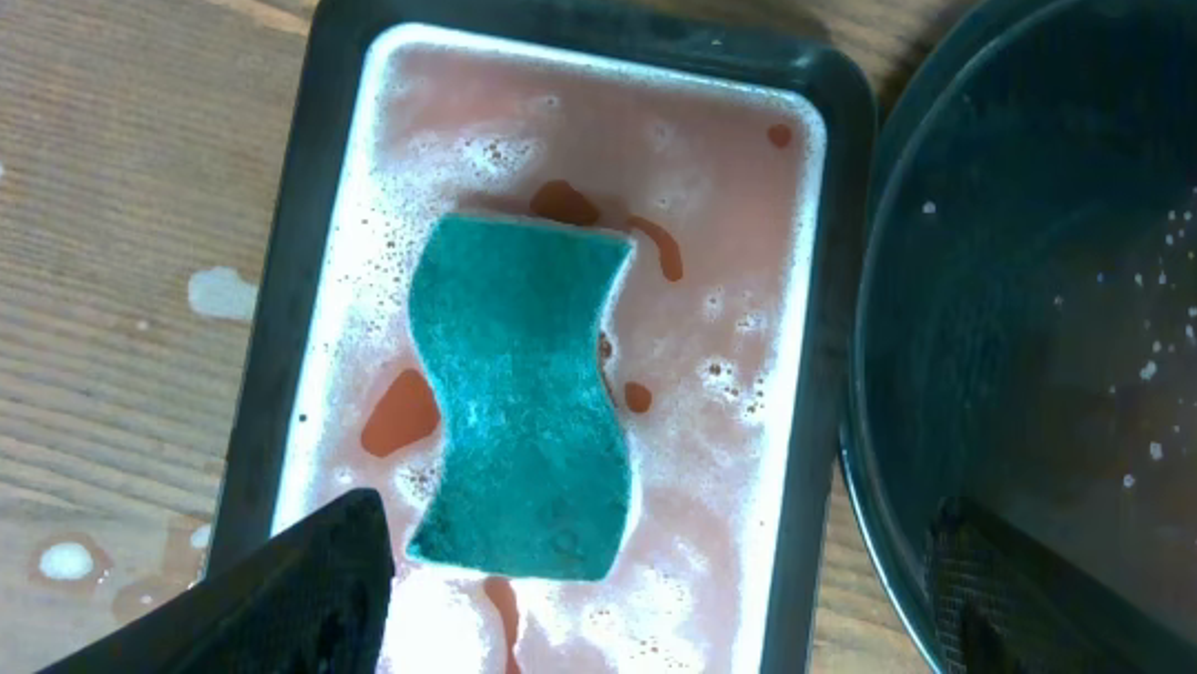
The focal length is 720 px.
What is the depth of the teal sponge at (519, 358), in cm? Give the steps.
Real span ≈ 11.4 cm
Edge pixels: (519, 222), (519, 577)
Span in pixels = 577 - 222 = 355 px
Depth = focal length * real span / span in pixels = 720 * 11.4 / 355 = 23.1 cm
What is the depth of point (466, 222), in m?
0.236
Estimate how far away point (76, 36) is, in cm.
25.4
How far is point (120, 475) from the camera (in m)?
0.244
